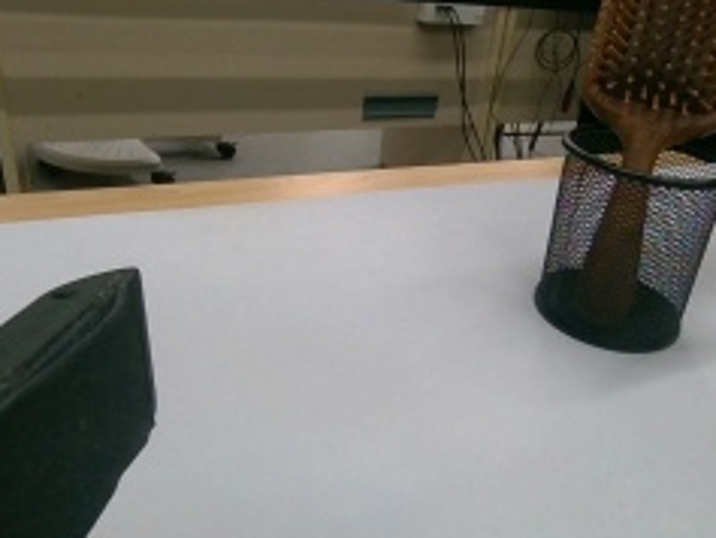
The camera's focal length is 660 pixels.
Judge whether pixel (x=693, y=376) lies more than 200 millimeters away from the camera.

yes

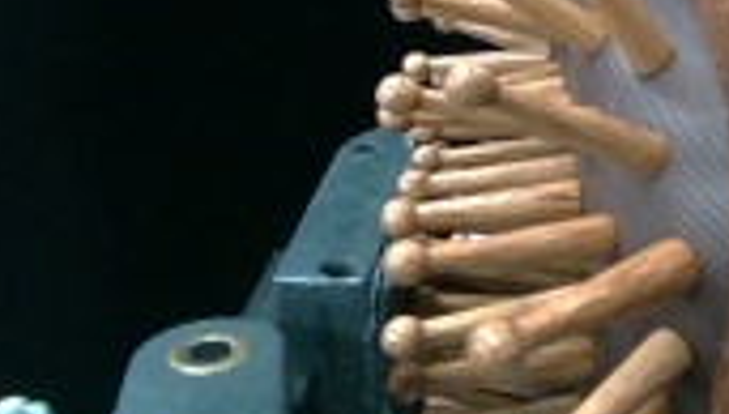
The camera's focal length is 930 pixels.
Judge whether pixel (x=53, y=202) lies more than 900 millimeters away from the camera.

yes

